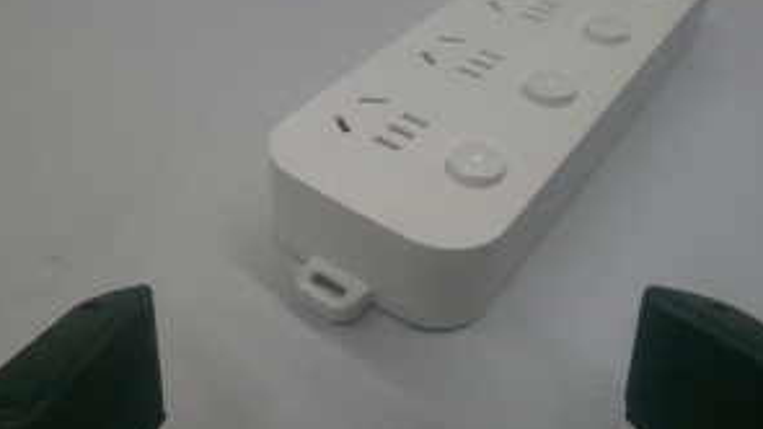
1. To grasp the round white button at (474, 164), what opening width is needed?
1.4 centimetres
